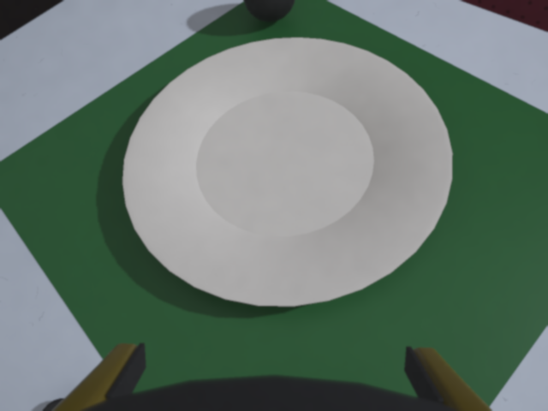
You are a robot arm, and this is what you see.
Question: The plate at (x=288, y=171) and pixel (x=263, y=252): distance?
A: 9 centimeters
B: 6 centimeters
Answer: B: 6 centimeters

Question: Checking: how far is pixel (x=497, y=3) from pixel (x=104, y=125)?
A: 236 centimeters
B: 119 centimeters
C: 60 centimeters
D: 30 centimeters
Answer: C: 60 centimeters

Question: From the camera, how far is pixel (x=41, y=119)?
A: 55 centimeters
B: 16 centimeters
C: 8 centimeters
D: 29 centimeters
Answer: D: 29 centimeters

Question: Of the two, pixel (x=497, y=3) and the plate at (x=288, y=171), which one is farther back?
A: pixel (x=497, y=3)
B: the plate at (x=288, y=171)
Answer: A: pixel (x=497, y=3)

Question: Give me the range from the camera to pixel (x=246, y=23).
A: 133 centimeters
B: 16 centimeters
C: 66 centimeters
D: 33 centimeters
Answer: D: 33 centimeters

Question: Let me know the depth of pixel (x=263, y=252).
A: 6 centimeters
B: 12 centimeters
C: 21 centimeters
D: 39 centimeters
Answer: C: 21 centimeters

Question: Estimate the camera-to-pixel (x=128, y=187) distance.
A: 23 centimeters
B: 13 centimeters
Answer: A: 23 centimeters

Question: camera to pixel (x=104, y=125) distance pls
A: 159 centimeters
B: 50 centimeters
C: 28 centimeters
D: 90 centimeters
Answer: C: 28 centimeters

